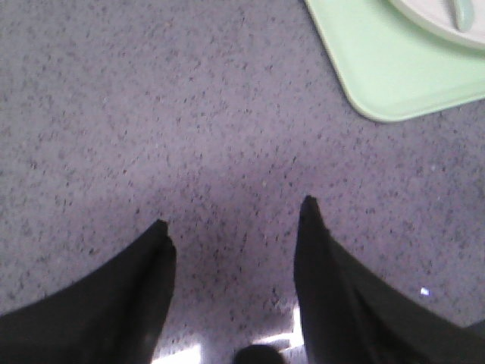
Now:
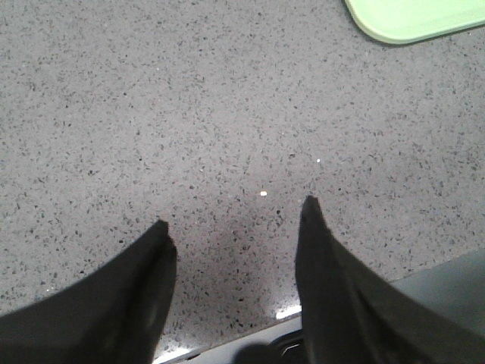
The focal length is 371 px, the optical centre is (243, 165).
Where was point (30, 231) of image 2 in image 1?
hidden
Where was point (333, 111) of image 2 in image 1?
[327, 190]
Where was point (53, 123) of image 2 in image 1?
[56, 206]
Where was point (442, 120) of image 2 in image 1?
[431, 200]
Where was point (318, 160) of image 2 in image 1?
hidden
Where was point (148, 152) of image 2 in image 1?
hidden
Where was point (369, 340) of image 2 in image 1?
on the gripper
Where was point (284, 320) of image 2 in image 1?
out of view
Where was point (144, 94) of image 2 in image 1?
[145, 174]
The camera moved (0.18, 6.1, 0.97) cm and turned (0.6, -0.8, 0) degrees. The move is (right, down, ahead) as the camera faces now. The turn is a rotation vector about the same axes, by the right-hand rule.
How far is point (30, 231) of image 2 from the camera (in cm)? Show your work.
In image 1: hidden, so can't triangulate
Depth by eye ≈ 23.6 cm
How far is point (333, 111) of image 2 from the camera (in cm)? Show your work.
In image 1: (327, 190)
Lens distortion: small
Without the rotation = (327, 190) rotated by (-0.6, 0.8, 0) degrees = (333, 194)
Disparity in y = 194 - 111 = 83 px
Pixels from centre = 194 - 165 = 29 px
Depth = (focal length * move down - pixels from centre * move ahead) / disparity = (371 * 6.1 - 29 * 0.97) / 83 = (2263.1 - 28.13) / 83 = 2234.97 / 83 = 26.9 cm
